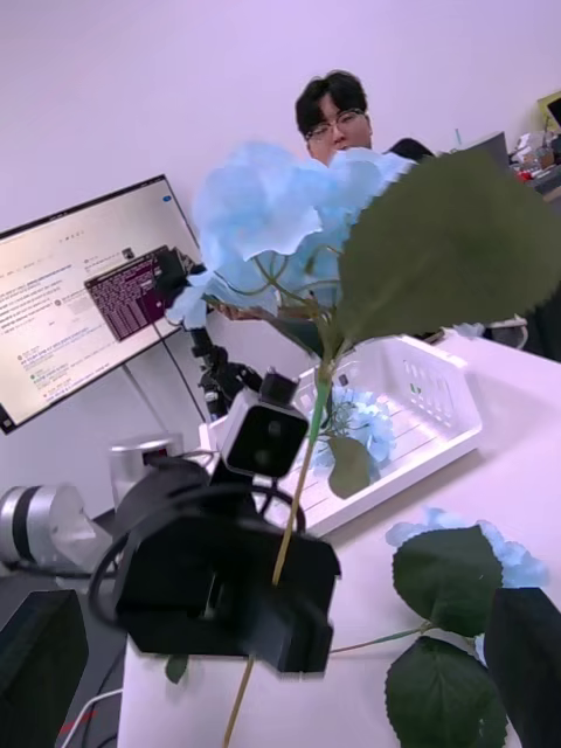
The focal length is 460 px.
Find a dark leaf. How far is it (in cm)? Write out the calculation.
Position in the image: (449, 580)
Opposite edges: (397, 589), (500, 578)
Span in pixels = √((500 − 397)² + (589 − 578)²) = 104 px
Actual span ≈ 8.7 cm
Distance = focal length × actual span / span in pixels = 460 × 8.7 / 104 = 38.5 cm
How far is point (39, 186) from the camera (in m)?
1.970
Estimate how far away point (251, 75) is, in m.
2.019
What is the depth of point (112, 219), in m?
1.941
